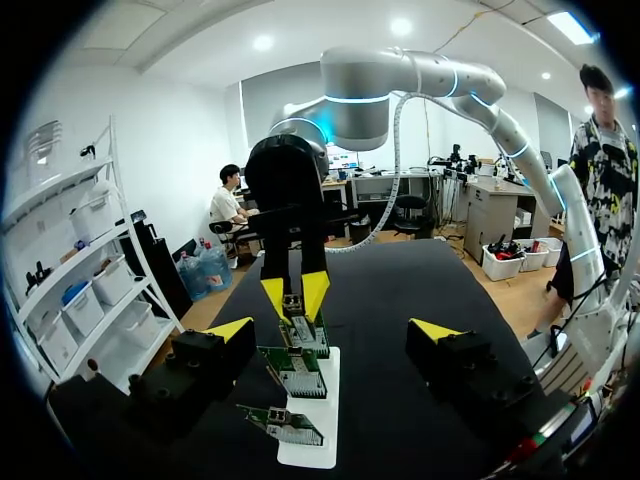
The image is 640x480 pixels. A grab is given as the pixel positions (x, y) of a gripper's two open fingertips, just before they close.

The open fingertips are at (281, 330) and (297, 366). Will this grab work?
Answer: No

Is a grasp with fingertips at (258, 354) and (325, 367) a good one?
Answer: Yes

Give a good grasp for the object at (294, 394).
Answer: [[254, 359], [328, 364]]

